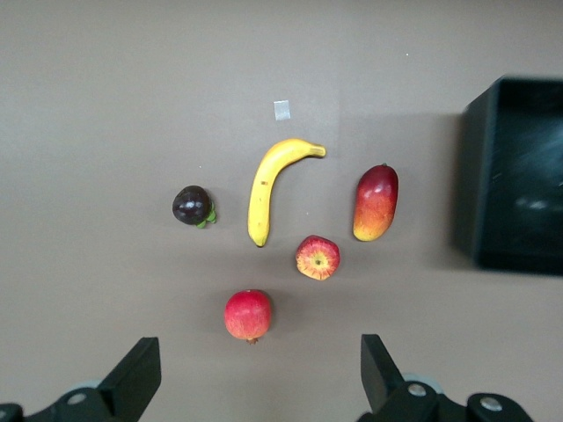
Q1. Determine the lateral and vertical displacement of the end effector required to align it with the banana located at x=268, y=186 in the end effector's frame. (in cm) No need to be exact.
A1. Shift 1cm to the left and 7cm up.

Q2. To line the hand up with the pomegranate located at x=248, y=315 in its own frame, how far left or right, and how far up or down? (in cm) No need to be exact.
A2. Move 5cm to the left and 12cm down.

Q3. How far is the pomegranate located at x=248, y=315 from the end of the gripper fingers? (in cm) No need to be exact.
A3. Around 38cm to the pomegranate located at x=248, y=315.

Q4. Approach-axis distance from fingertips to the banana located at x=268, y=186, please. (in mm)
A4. Approximately 375mm.

